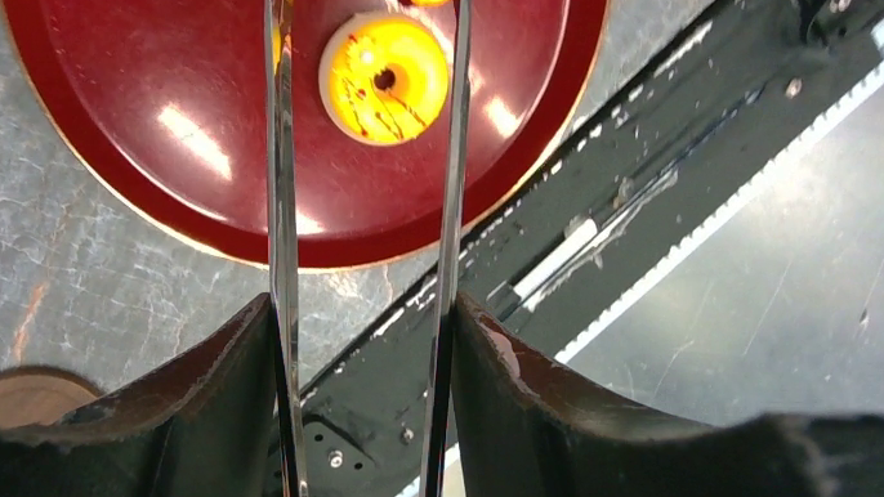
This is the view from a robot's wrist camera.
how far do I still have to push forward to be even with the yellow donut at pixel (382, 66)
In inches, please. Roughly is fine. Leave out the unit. 7
